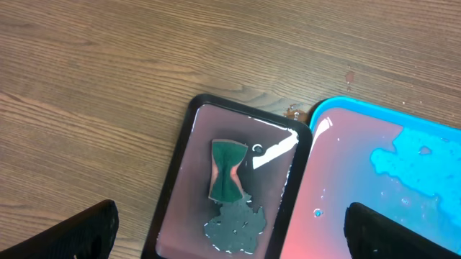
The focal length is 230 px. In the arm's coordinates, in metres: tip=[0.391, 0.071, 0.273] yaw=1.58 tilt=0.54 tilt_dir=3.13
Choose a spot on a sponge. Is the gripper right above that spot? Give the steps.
Sponge: pixel (228, 169)
Spot straight below the gripper: (228, 166)
Offset right in the image: about 0.000 m
Offset up in the image: about -0.004 m
Image right, in the arm's axes = (cos(yaw), sin(yaw)) = (cos(1.58), sin(1.58)) = (-0.009, 1.000)
Image up, in the arm's axes = (-sin(yaw), cos(yaw)) = (-1.000, -0.009)
Move = offset right * image right + offset up * image up = 0.000 * (-0.009, 1.000) + (-0.004) * (-1.000, -0.009) = (0.004, 0.000) m
Goal = tip + move = (0.391, 0.071) + (0.004, 0.000) = (0.395, 0.071) m
Distance to move = sqrt(0.004^2 + 0.000^2) = 0.004 m
Lined up (within 0.02 m)? 0.004 < 0.02, so yes
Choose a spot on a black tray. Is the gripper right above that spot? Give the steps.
Black tray: pixel (180, 179)
Spot straight below the gripper: (228, 166)
Offset right in the image: about -0.076 m
Offset up in the image: about -0.022 m
Image right, in the arm's axes = (cos(yaw), sin(yaw)) = (cos(1.58), sin(1.58)) = (-0.009, 1.000)
Image up, in the arm's axes = (-sin(yaw), cos(yaw)) = (-1.000, -0.009)
Move = offset right * image right + offset up * image up = -0.076 * (-0.009, 1.000) + (-0.022) * (-1.000, -0.009) = (0.023, -0.076) m
Goal = tip + move = (0.391, 0.071) + (0.023, -0.076) = (0.414, -0.005) m
Distance to move = sqrt(0.023^2 + (-0.076)^2) = 0.079 m
Lined up (within 0.02 m)? 0.079 >= 0.02, so no
